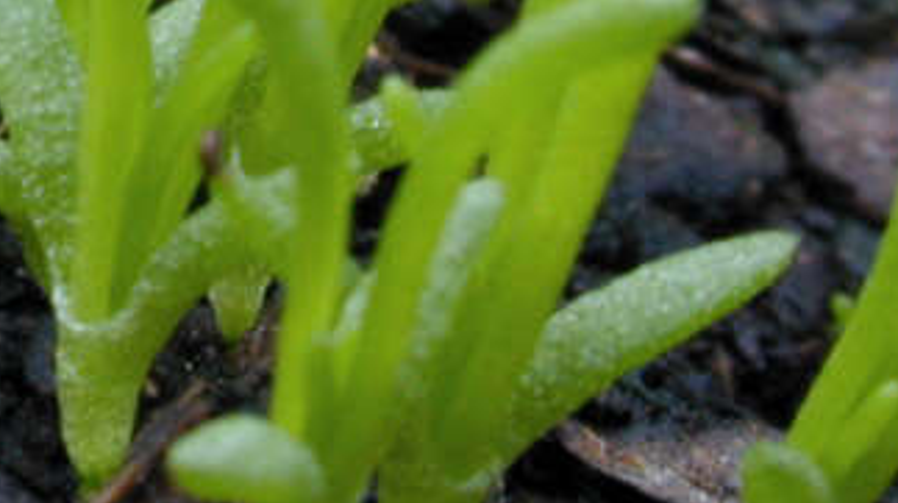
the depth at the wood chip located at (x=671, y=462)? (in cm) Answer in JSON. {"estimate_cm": 12.3}
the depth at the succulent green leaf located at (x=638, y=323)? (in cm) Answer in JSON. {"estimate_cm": 10.8}
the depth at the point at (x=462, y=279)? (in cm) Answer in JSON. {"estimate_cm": 10.3}
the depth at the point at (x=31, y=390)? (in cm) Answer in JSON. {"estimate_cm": 12.1}
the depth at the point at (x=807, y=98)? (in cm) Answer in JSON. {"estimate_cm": 15.3}
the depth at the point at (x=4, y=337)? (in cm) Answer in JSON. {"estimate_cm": 12.3}
